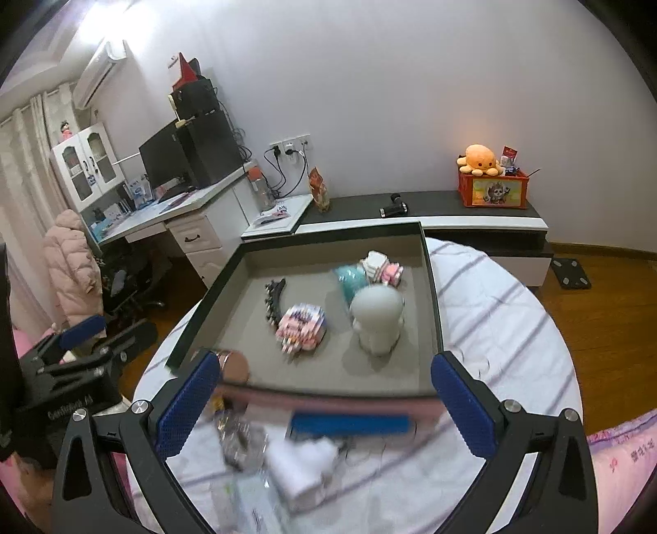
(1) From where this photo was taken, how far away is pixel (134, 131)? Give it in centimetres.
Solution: 132.2 cm.
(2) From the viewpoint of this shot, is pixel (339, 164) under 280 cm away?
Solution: Yes.
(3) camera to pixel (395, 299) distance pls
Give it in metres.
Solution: 0.218 m.
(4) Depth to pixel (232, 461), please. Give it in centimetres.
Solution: 17.7 cm.
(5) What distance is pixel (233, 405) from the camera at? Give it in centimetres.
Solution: 23.3 cm.
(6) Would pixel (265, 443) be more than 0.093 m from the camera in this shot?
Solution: Yes.
